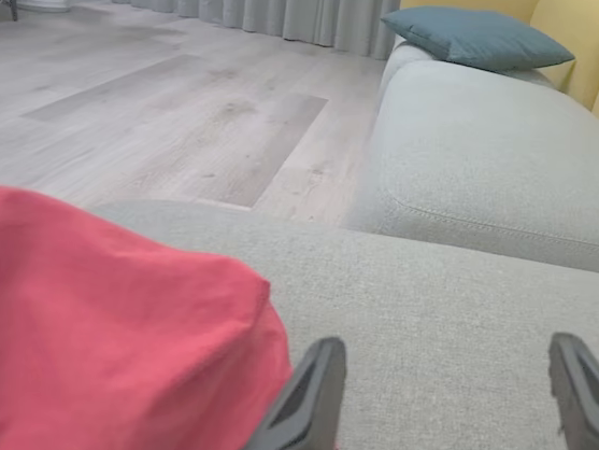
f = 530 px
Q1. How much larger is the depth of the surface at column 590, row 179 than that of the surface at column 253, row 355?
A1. 1.5ft.

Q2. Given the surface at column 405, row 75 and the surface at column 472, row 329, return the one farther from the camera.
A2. The surface at column 405, row 75.

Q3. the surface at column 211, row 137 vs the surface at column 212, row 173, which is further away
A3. The surface at column 211, row 137.

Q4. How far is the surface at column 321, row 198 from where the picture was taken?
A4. 4.7ft.

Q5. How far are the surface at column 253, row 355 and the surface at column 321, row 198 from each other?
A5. 4.0ft.

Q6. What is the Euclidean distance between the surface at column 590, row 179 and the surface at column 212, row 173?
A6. 3.4ft.

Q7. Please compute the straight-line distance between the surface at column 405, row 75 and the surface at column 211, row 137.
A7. 2.2ft.

